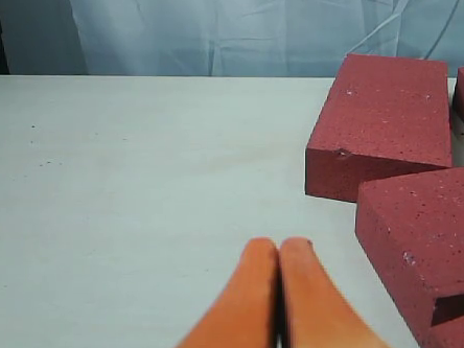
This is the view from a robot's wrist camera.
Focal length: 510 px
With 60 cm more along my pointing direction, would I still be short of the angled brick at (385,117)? No.
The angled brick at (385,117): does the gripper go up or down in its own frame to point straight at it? Down.
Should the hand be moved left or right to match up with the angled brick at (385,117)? Right.
